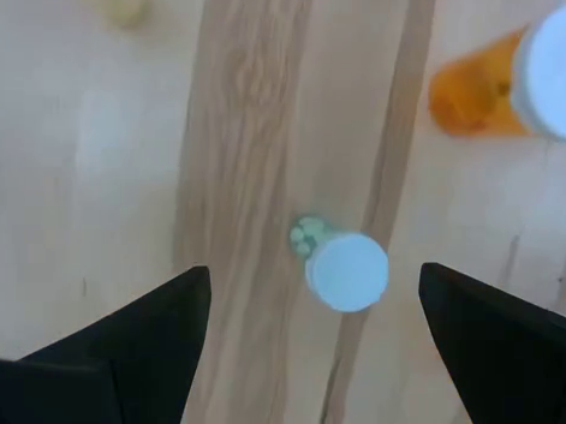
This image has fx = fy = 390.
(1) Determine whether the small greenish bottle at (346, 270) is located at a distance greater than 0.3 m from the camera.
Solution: No.
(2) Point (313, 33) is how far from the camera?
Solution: 0.170 m.
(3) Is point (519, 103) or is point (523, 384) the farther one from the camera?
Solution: Point (519, 103).
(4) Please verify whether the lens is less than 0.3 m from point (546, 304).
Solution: Yes.
